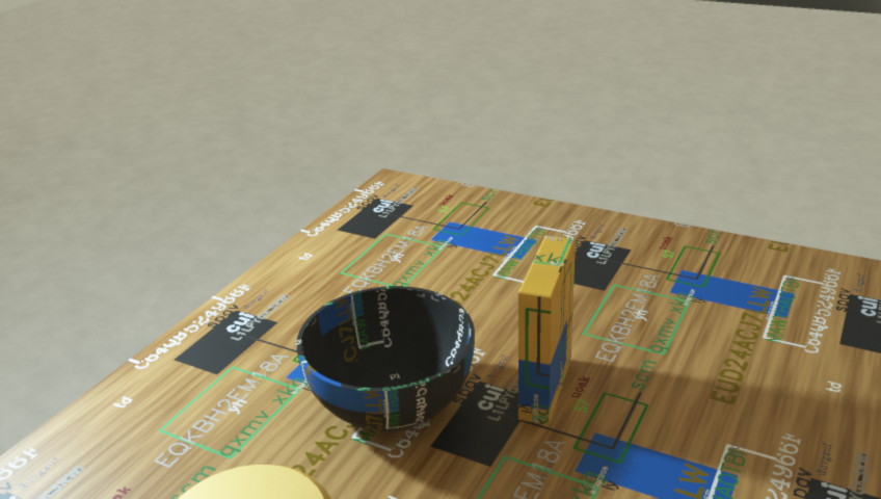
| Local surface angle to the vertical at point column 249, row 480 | 90° |
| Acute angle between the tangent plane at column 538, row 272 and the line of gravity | 90° |
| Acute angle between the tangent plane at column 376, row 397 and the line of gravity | 2° |
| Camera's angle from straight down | 60° |
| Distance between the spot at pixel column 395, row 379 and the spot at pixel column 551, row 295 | 131 millimetres |
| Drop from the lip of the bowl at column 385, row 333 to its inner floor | 46 millimetres |
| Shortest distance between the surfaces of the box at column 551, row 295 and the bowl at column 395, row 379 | 27 millimetres |
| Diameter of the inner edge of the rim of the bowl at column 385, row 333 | 98 millimetres |
